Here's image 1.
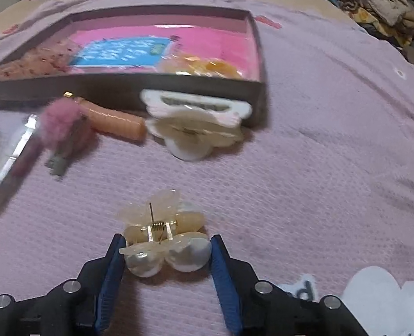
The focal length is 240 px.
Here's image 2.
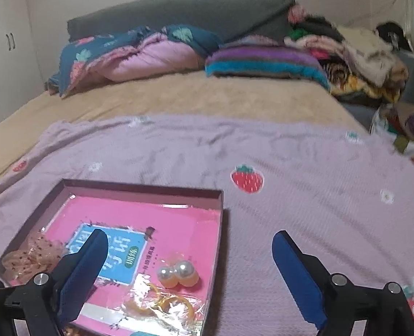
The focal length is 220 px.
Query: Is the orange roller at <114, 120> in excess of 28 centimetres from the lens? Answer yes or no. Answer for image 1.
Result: no
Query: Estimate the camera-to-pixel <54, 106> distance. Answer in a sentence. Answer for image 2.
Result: In camera coordinates, pixel <54, 106> has a depth of 98.3 centimetres.
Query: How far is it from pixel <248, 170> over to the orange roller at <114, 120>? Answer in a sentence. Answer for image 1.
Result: The distance from pixel <248, 170> to the orange roller at <114, 120> is 9.8 centimetres.
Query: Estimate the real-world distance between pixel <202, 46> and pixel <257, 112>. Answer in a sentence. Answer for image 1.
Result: As the crow flies, pixel <202, 46> to pixel <257, 112> is 14.9 centimetres.
